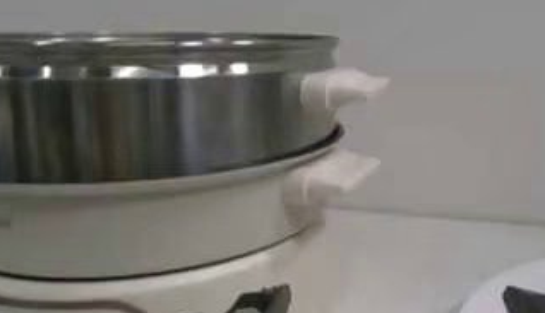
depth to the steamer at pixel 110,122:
29 cm
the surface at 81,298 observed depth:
32 cm
